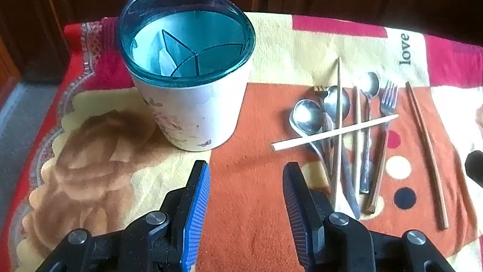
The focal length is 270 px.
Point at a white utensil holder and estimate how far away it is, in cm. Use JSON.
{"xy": [190, 101], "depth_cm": 20.5}
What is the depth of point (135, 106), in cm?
32.2
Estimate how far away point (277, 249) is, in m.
0.22
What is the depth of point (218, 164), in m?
0.28
